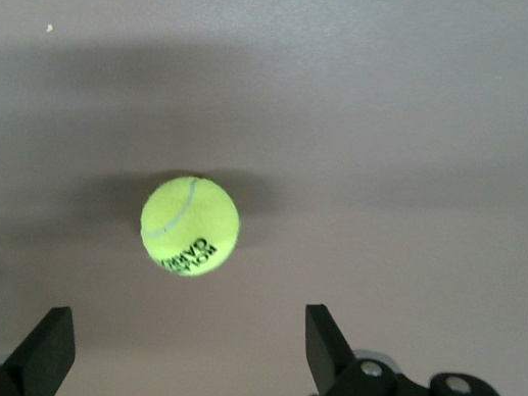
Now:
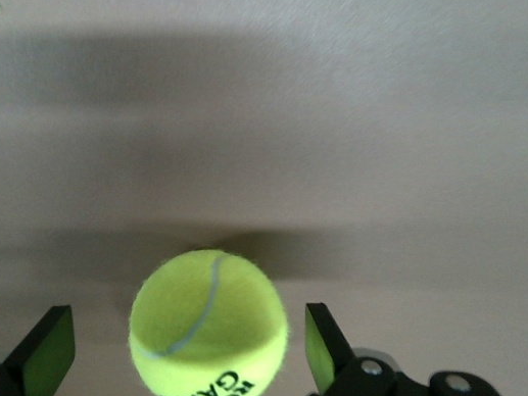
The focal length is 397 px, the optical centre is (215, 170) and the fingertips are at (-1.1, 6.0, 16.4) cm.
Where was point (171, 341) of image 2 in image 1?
[165, 224]
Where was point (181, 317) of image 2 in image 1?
[172, 211]
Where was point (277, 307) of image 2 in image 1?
[233, 209]
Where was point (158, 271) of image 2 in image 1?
[157, 189]
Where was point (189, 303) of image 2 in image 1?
[176, 203]
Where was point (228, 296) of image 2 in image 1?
[200, 199]
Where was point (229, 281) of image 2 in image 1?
[200, 191]
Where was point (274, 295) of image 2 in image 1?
[231, 202]
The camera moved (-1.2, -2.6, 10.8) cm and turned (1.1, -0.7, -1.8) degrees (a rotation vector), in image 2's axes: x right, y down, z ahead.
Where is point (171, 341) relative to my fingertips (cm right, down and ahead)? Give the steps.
Match in image 1: (165, 224)
Lens distortion: small
Without the rotation = (165, 224) rotated by (-1.1, 0.7, 1.8) degrees = (168, 230)
Parallax in y = 230 - 341 = -111 px
Pixels from centre = 230 - 170 = 60 px
Depth = (focal length × move down - pixels from centre × move ahead) / parallax = (397 × (-2.6) - 60 × 10.8) / (-111) = (-1032.2 - 648) / (-111) = -1680.2 / (-111) = 15.1 cm
Right of the camera = (x - centre x) × depth / focal length = (171 - 215) × 15.1 / 397 = -1.7 cm
Down from the camera = (y - centre y) × depth / focal length = (341 - 170) × 15.1 / 397 = 6.5 cm
Offset = (right, down, depth) - fingertips = (-1.7, 6.5, 15.1) - (-1.1, 6.0, 16.4) = (-0.6, 0.5, -1.3) cm
Would the fingertips close on that exact spot? yes
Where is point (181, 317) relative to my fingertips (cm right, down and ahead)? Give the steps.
Match in image 1: (172, 211)
Lens distortion: small
Without the rotation = (172, 211) rotated by (-1.1, 0.7, 1.8) degrees = (175, 217)
Parallax in y = 217 - 317 = -100 px
Pixels from centre = 217 - 170 = 47 px
Depth = (focal length × move down - pixels from centre × move ahead) / parallax = (397 × (-2.6) - 47 × 10.8) / (-100) = (-1032.2 - 507.6) / (-100) = -1539.8 / (-100) = 15.4 cm
Right of the camera = (x - centre x) × depth / focal length = (181 - 215) × 15.4 / 397 = -1.3 cm
Down from the camera = (y - centre y) × depth / focal length = (317 - 170) × 15.4 / 397 = 5.7 cm
Offset = (right, down, depth) - fingertips = (-1.3, 5.7, 15.4) - (-1.1, 6.0, 16.4) = (-0.2, -0.3, -1.0) cm
Would the fingertips close on that exact spot? yes
